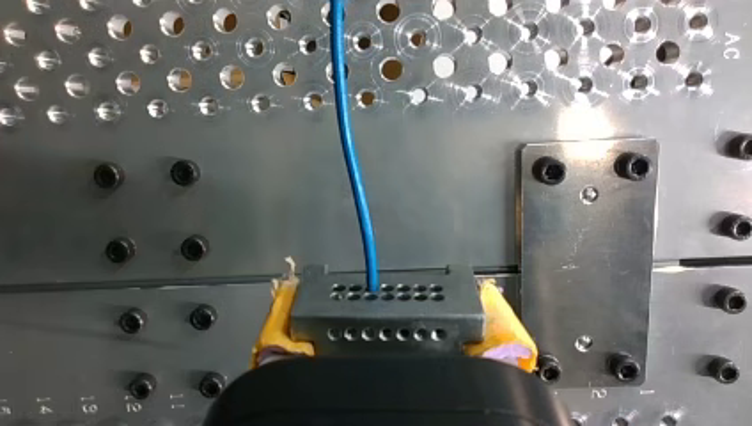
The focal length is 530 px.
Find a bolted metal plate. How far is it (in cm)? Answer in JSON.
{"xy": [587, 215], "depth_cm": 20.5}
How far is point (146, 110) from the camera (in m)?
0.21
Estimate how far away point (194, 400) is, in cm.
23.4
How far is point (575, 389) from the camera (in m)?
0.23
